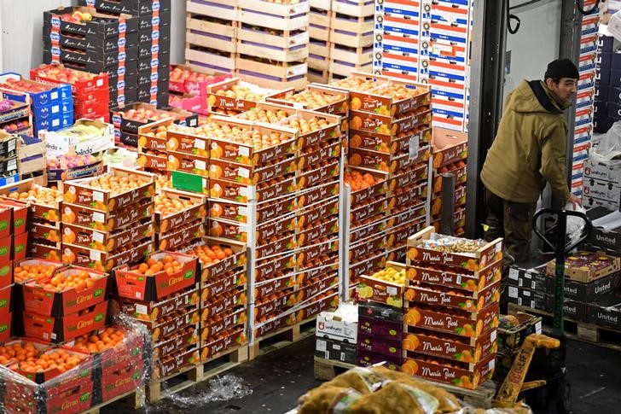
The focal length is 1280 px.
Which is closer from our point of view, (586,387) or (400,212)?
(586,387)

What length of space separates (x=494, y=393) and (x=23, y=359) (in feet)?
11.9

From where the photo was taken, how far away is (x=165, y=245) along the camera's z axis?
10.5m

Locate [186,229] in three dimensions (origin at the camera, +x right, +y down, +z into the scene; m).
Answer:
(-1.03, 0.18, 10.62)

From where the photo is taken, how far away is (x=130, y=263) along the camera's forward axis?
33.7 ft

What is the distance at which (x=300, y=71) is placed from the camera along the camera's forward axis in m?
16.6

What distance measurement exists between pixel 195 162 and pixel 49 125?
11.6 ft

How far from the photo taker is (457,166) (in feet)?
44.0

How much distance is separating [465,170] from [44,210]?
16.3 ft

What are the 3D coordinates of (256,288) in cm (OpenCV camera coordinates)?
(-47, 71, 1109)

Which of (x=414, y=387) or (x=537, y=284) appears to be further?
(x=537, y=284)

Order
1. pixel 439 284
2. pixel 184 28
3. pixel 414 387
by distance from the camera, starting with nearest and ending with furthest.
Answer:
pixel 414 387 < pixel 439 284 < pixel 184 28

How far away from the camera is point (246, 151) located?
34.9ft

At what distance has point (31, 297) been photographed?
9.75 meters

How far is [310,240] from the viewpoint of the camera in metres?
11.6

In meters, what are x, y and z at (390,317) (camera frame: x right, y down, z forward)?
(0.63, 0.87, 10.12)

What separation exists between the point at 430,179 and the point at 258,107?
80.3 inches

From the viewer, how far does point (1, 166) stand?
12.1 meters

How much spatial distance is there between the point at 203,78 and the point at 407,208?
470 centimetres

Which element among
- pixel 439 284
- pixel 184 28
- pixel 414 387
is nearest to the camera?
pixel 414 387

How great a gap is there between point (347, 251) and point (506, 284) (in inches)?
61.3

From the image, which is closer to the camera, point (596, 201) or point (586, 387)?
point (586, 387)

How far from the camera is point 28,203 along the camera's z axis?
33.3 feet
